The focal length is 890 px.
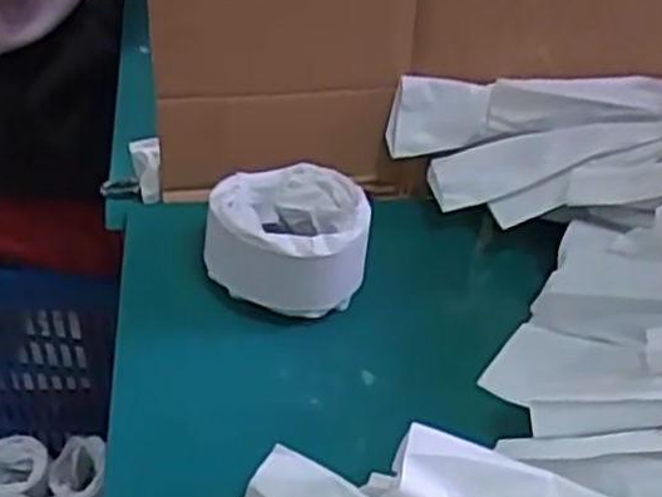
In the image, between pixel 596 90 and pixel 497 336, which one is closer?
pixel 497 336

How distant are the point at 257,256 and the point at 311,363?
6.9cm

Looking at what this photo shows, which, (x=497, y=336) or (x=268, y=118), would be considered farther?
(x=268, y=118)

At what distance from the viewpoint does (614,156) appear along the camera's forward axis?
0.570 meters

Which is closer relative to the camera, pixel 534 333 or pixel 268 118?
pixel 534 333

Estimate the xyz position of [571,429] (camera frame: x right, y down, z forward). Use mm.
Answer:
(121, 93, 452)

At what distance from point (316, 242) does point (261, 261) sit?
0.116 ft

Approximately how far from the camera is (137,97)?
2.740 ft

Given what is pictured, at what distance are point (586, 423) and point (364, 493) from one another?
122mm

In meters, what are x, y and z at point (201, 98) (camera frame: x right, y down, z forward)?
(-0.085, -0.096, 0.590)

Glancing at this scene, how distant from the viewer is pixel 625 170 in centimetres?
56.2

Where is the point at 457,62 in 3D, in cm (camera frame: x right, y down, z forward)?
(8.0, -11.8, 60.4)

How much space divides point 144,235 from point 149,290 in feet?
0.152

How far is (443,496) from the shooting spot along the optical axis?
0.404m

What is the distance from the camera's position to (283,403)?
48.4cm

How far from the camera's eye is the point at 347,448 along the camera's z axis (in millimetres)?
471

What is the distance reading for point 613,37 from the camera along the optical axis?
636mm

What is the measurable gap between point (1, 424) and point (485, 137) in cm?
85.9

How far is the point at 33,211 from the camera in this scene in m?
1.028

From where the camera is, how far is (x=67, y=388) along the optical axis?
1202mm
